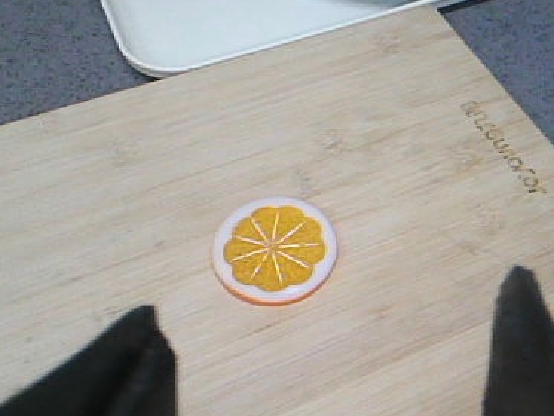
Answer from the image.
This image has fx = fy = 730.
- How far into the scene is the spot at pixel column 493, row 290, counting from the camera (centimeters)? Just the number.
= 32.0
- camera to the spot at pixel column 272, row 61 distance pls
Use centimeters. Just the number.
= 41.7
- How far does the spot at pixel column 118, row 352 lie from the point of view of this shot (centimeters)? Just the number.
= 9.7
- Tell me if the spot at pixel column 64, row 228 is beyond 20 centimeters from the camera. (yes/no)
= yes
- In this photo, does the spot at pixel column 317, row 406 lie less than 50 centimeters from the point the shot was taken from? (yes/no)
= yes
